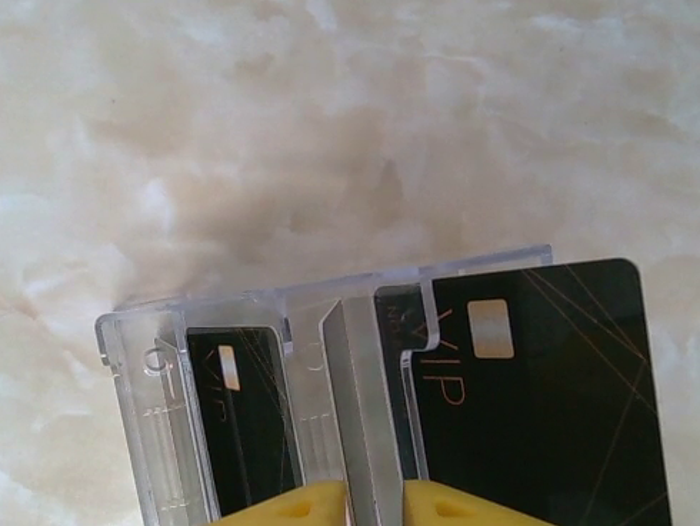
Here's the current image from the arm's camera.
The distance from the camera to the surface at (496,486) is 10.2 centimeters.
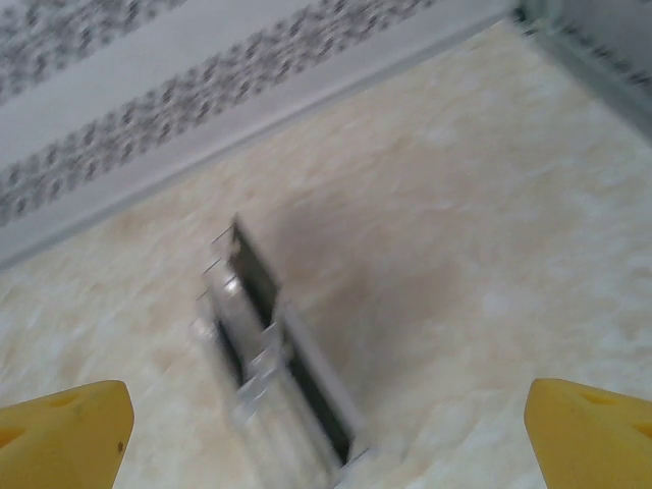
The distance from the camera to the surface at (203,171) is 54.3 centimeters.
